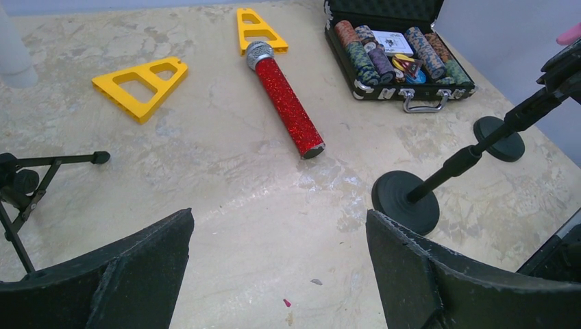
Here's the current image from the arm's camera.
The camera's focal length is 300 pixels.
| the tripod stand seen at column 18, row 179 left or right of hand | Left. |
| the glittery red microphone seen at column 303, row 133 forward separation from the jaw tips along the approach axis | 0.248 m. |
| the round-base stand seen at column 416, row 215 left/right of gripper | Right. |
| the glittery red microphone left or right of hand | Right. |
